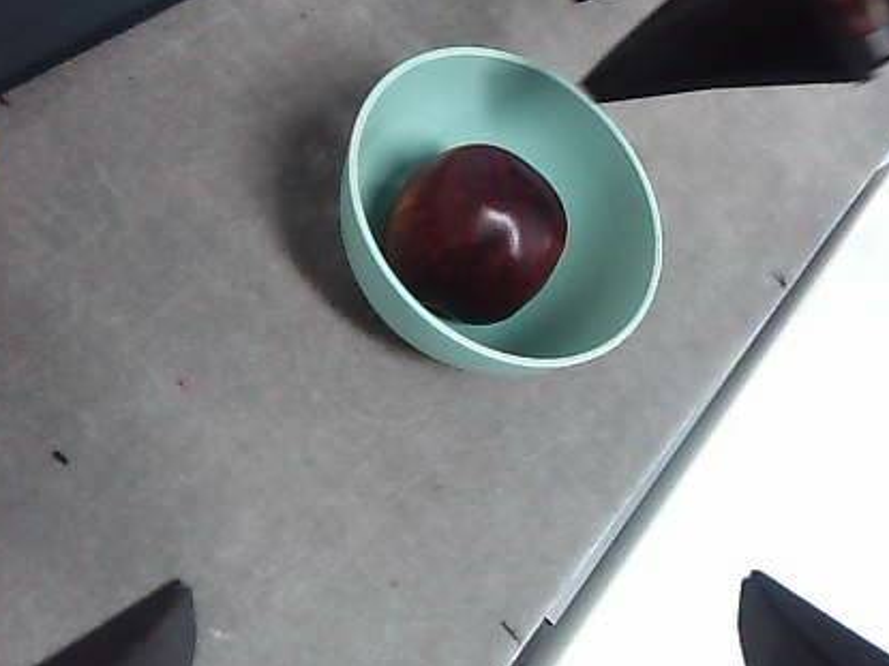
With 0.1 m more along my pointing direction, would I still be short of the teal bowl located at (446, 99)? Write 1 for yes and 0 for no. 1
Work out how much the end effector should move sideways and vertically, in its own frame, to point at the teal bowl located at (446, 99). left 0.010 m / up 0.039 m
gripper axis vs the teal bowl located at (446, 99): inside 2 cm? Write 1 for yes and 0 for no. 0
